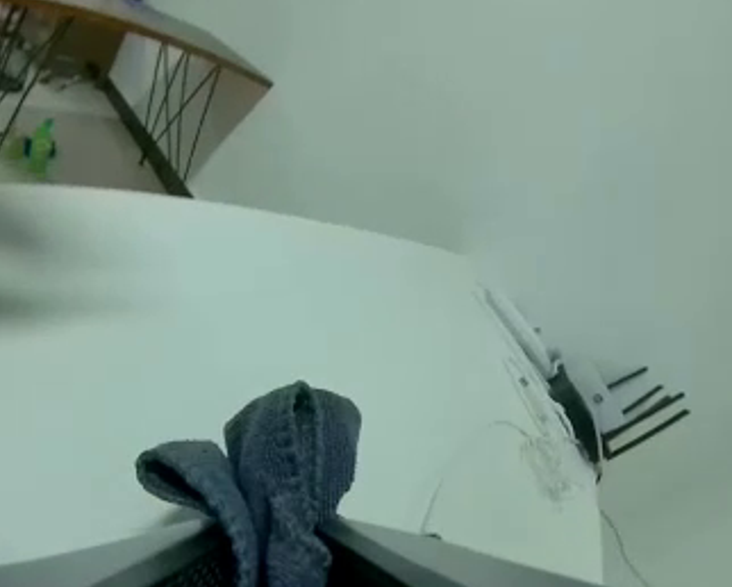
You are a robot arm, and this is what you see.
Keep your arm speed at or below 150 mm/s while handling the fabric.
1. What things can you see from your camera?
Cloth, white table, device with black rods, wooden-edged furniture, green object
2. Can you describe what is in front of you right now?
A dark blue cloth is bunched up between my gripper's jaws above a white table, with a white device with black rods on the right and a piece of furniture with thin dark legs in the background.
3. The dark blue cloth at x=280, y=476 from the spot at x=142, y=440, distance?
Approx. 7.2 cm.
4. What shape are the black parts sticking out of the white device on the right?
Long, thin, straight rods
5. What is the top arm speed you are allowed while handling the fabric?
My arm speed must not exceed 150 mm/s.
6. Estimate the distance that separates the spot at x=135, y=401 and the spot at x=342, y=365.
Approx. 15.1 cm.
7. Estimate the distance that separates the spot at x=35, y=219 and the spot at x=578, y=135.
Approx. 107.0 cm.
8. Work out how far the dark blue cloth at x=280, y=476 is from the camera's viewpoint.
Approx. 8.7 cm.
